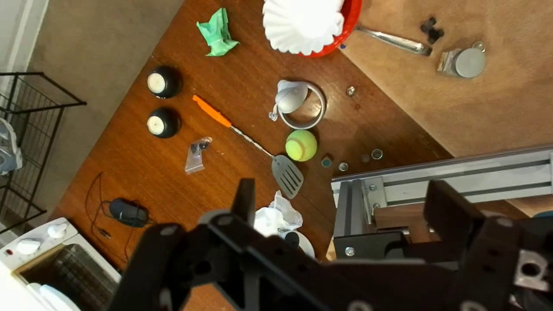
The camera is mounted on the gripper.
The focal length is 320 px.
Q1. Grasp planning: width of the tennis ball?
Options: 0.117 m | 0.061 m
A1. 0.061 m

